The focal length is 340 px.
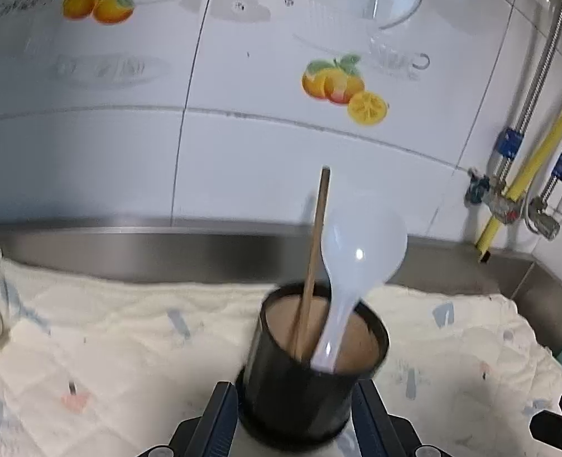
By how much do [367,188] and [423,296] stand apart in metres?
0.183

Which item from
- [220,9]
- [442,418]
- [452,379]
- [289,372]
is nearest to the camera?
[289,372]

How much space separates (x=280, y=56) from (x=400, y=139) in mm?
163

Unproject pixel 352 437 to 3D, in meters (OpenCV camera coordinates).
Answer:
(0.067, 0.191, 0.273)

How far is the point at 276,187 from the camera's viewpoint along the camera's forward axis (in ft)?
1.159

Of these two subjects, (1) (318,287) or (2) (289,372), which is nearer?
(2) (289,372)

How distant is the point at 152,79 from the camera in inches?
10.42

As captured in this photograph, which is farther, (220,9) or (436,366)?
(436,366)

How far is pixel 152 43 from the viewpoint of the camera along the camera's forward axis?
0.814ft

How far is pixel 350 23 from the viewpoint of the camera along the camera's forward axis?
0.283 meters

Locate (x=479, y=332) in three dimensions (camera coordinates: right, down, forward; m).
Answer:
(0.310, 0.149, 0.453)

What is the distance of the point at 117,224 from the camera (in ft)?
0.986

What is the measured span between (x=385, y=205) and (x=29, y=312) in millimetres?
366

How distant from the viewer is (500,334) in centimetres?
45.7

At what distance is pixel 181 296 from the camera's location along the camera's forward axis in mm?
339

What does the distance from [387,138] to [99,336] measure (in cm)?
37.0

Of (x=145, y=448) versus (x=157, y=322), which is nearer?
(x=145, y=448)

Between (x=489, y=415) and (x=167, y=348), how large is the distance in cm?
38.7

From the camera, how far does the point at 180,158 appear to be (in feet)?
1.015

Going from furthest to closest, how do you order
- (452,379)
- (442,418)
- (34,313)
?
(452,379) → (442,418) → (34,313)

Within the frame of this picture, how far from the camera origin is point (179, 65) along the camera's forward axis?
26.6 centimetres

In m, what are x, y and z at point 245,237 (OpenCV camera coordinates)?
(-0.035, 0.009, 0.339)

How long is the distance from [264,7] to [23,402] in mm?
405
